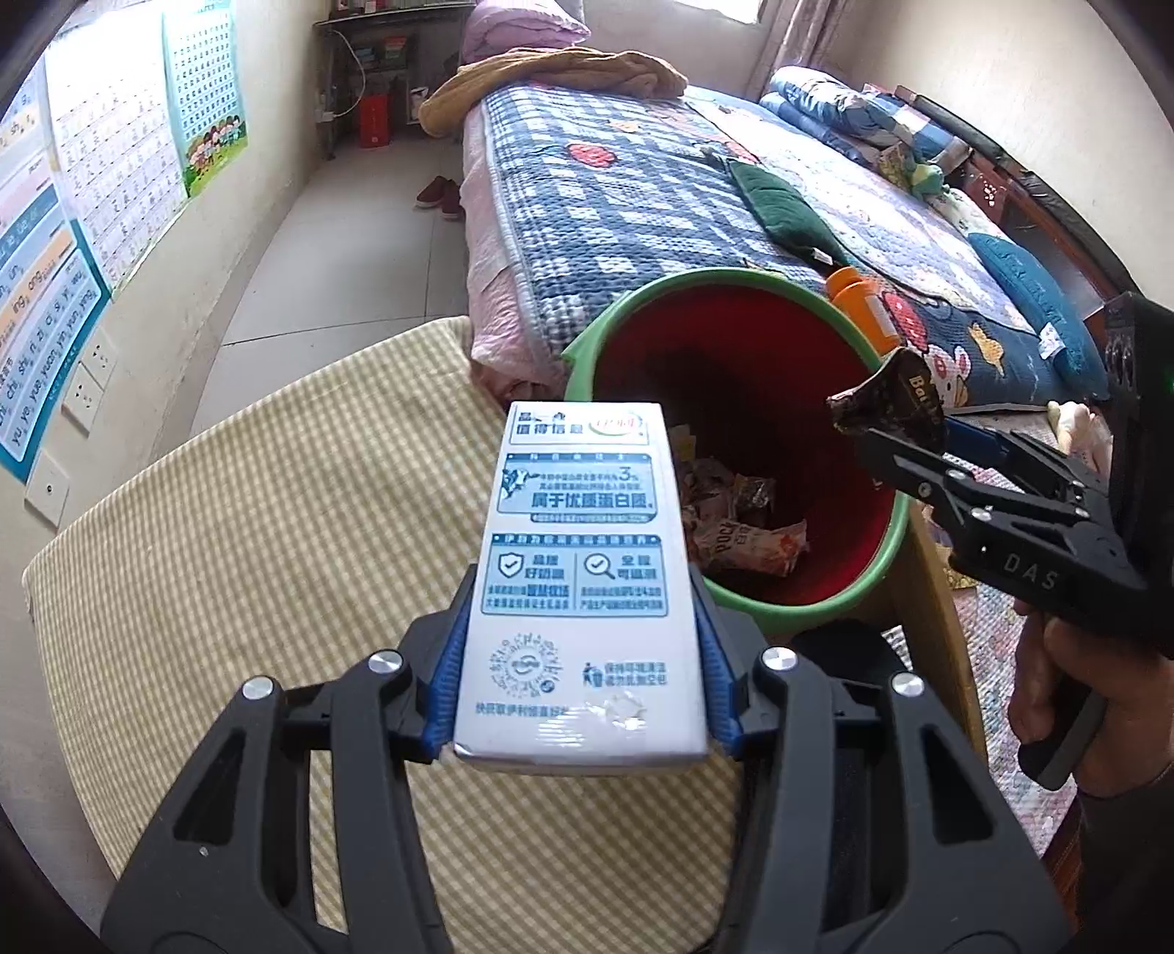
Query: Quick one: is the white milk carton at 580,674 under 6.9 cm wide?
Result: yes
